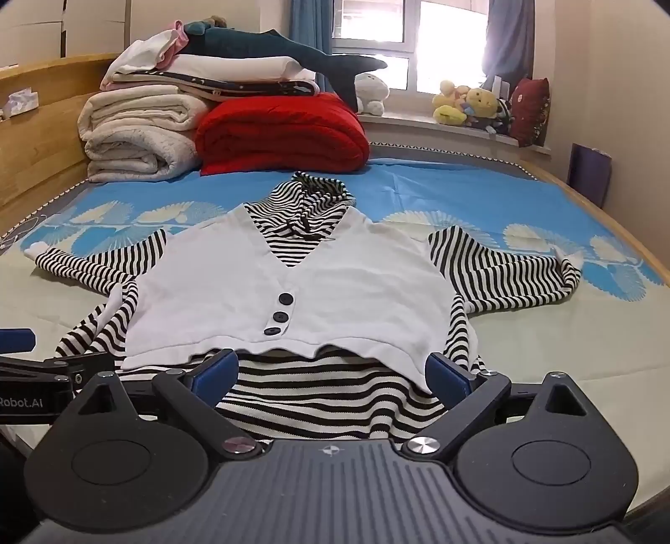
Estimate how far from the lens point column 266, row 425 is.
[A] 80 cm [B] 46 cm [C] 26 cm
[C] 26 cm
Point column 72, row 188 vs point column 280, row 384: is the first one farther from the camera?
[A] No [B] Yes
[B] Yes
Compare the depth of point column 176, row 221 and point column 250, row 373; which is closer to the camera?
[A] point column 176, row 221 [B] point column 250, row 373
[B] point column 250, row 373
